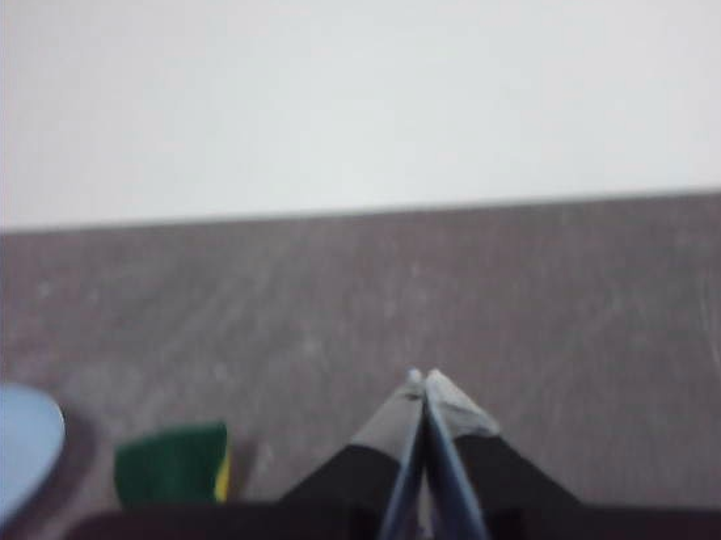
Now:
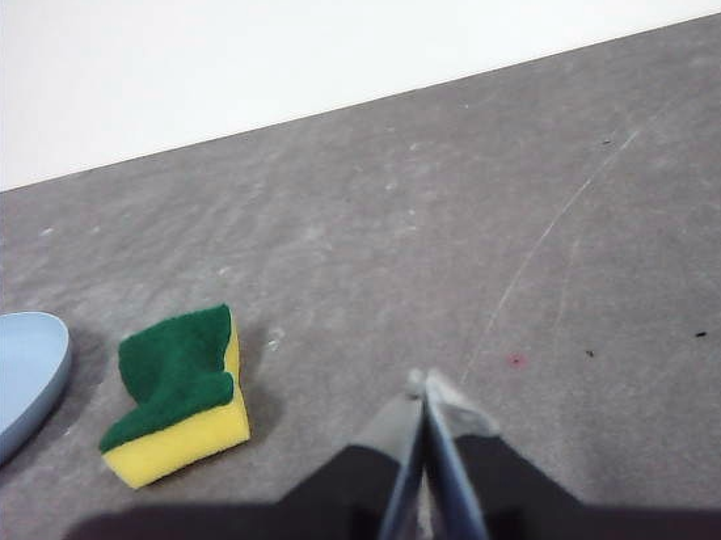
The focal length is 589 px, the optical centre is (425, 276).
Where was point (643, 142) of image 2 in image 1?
[625, 314]
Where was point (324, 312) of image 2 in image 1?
[315, 439]
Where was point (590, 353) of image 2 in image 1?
hidden
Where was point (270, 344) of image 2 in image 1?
[259, 464]
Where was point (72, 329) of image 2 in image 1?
[64, 411]
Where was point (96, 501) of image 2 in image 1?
out of view
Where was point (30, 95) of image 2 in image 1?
[53, 147]
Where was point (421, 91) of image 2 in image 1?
[426, 210]
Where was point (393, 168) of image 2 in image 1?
[394, 290]
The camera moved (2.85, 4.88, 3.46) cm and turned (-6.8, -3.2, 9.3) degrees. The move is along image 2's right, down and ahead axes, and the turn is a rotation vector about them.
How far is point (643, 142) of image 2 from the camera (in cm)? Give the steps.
Same point in image 1: (625, 314)
Lens distortion: small
With the camera's turn undone = (625, 314) rotated by (6.8, 3.2, -9.3) degrees = (661, 208)
Shift in y = 208 - 142 = 66 px
Pixels from centre = 208 - 276 = -68 px
Depth = (focal length * move down - pixels from centre * move ahead) / shift = (589 * 4.88 - (-68) * 3.46) / 66 = (2874.32 - (-235.28)) / 66 = 3109.6 / 66 = 47.1 cm
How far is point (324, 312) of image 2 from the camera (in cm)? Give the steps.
Same point in image 1: (315, 439)
Lens distortion: small
With the camera's turn undone = (315, 439) rotated by (6.8, 3.2, -9.3) degrees = (372, 377)
Shift in y = 377 - 312 = 65 px
Pixels from centre = 377 - 276 = 101 px
Depth = (focal length * move down - pixels from centre * move ahead) / shift = (589 * 4.88 - 101 * 3.46) / 65 = (2874.32 - 349.46) / 65 = 2524.86 / 65 = 38.8 cm
